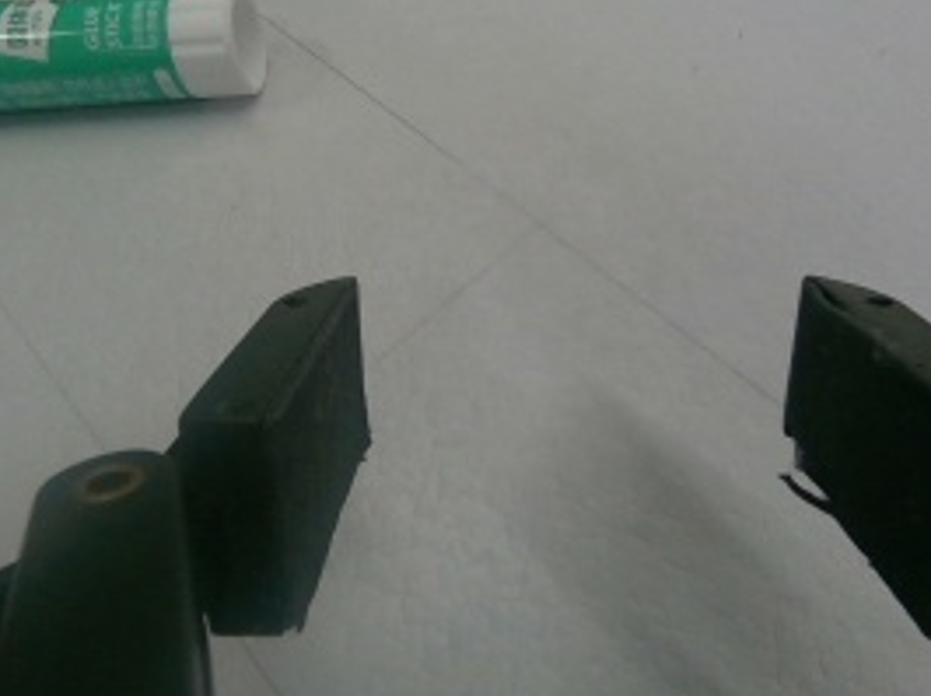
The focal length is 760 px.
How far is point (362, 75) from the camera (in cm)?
19.0
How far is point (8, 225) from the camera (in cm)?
16.8
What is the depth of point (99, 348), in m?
0.150
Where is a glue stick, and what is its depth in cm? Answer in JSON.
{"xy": [54, 54], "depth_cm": 16.8}
